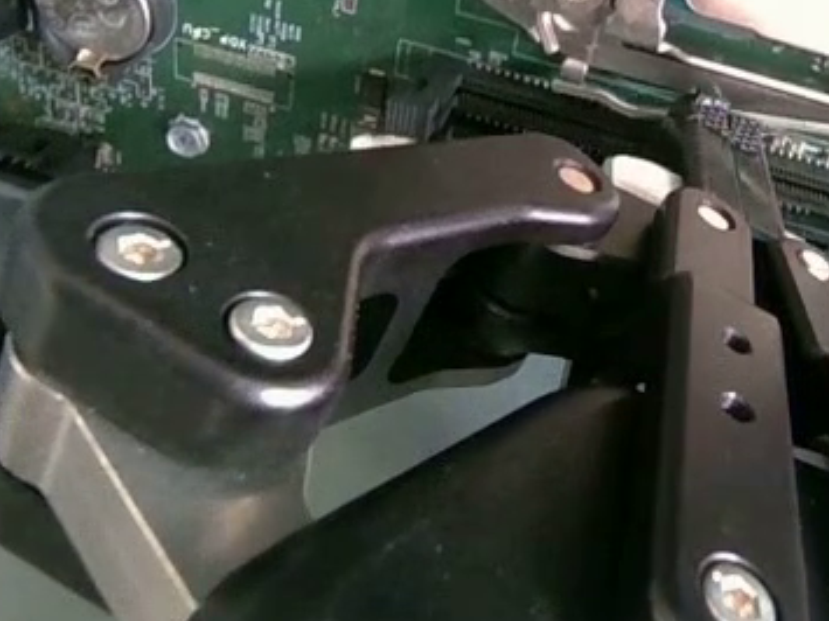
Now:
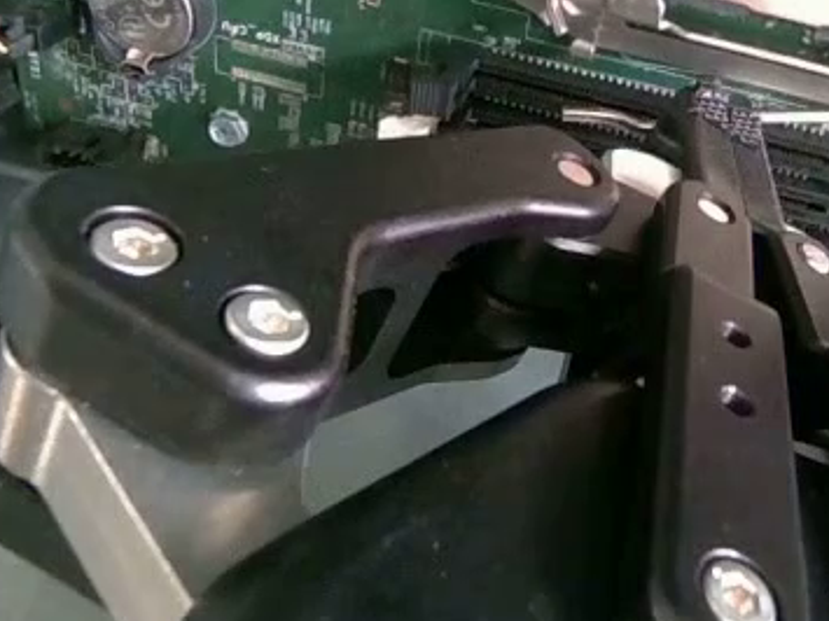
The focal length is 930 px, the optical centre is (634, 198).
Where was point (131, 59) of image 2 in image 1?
[82, 61]
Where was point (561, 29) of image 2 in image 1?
[552, 46]
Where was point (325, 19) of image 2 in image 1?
[296, 25]
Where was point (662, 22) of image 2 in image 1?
[661, 43]
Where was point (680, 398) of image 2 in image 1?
on the gripper
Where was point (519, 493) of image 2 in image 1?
on the gripper
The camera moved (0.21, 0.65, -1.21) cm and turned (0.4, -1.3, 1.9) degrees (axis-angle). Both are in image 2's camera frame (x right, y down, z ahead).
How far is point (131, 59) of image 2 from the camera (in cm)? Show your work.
Same point in image 1: (82, 61)
Lens distortion: small
Without the rotation = (82, 61) rotated by (-0.4, 1.3, -1.9) degrees = (107, 87)
Disparity in y = 87 − 59 = 28 px
Pixels from centre = 87 − 198 = -111 px
Depth = (focal length × move down − pixels from centre × move ahead) ÷ disparity = (930 × 0.65 − (-111) × (-1.21)) ÷ 28 = (604.5 − 134.31) ÷ 28 = 470.19 ÷ 28 = 16.8 cm
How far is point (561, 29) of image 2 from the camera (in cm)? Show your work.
Same point in image 1: (552, 46)
Lens distortion: small
Without the rotation = (552, 46) rotated by (-0.4, 1.3, -1.9) degrees = (568, 55)
Disparity in y = 55 − 29 = 26 px
Pixels from centre = 55 − 198 = -143 px
Depth = (focal length × move down − pixels from centre × move ahead) ÷ disparity = (930 × 0.65 − (-143) × (-1.21)) ÷ 26 = (604.5 − 173.03) ÷ 26 = 431.47 ÷ 26 = 16.6 cm
